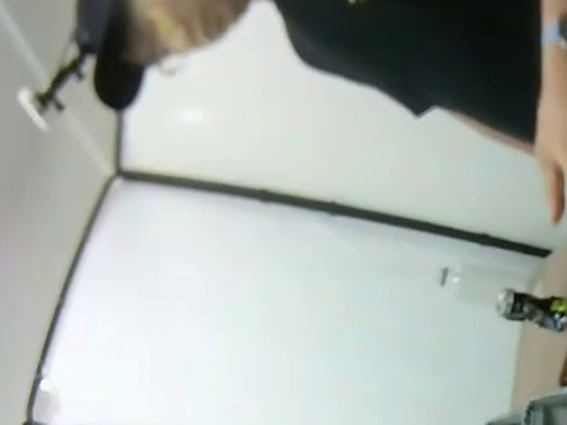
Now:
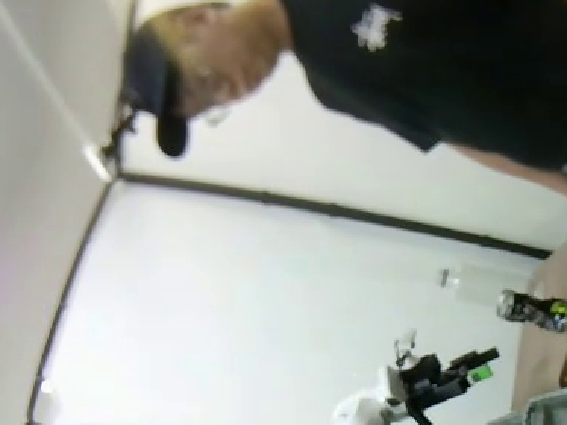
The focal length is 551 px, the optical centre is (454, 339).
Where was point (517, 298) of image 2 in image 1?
[517, 296]
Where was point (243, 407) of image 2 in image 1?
[243, 405]
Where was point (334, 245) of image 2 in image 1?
[334, 243]
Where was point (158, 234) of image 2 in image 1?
[158, 232]
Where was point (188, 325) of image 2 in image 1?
[188, 323]
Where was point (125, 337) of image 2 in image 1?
[124, 335]
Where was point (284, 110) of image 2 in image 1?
[284, 108]
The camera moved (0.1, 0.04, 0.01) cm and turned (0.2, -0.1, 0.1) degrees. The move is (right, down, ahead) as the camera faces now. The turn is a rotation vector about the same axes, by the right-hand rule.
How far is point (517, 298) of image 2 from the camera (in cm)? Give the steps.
In image 1: (517, 296)
Lens distortion: small
Corrected for the turn = (517, 296) rotated by (-0.2, 0.1, -0.1) degrees = (518, 298)
Shift in x = 518 - 517 = 1 px, too small to triangulate
Estimated depth ≈ 98.8 cm
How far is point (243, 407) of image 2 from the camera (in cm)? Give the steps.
In image 1: (243, 405)
Lens distortion: too large to triangulate
Estimated depth ≈ 150.0 cm
